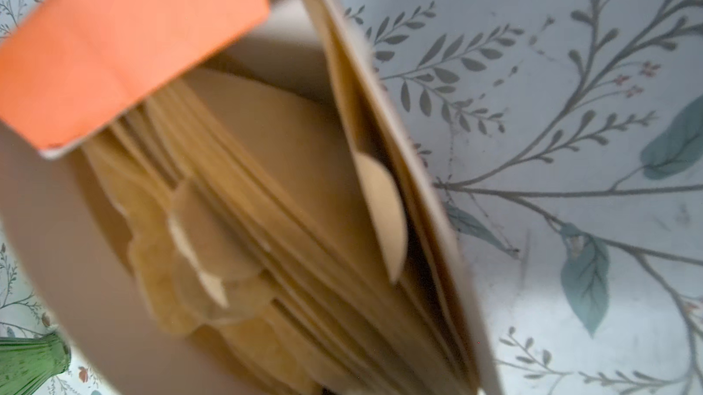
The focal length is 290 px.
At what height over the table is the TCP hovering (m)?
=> 0.054 meters
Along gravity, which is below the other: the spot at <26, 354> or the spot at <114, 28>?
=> the spot at <26, 354>
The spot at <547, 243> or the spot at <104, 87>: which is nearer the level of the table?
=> the spot at <547, 243>
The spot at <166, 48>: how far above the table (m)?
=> 0.102 meters
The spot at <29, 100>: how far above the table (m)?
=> 0.108 meters
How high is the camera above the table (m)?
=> 0.139 meters
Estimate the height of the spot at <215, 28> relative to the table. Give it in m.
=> 0.100 meters
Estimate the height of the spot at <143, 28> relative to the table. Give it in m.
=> 0.104 meters
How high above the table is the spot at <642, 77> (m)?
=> 0.000 meters
